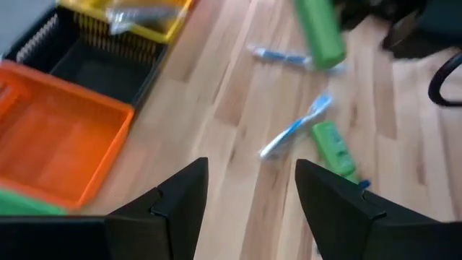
required lateral move for the orange bin near <65, 123>: left
fingers to the orange bin near <65, 123> forward along the gripper's axis: 179 mm
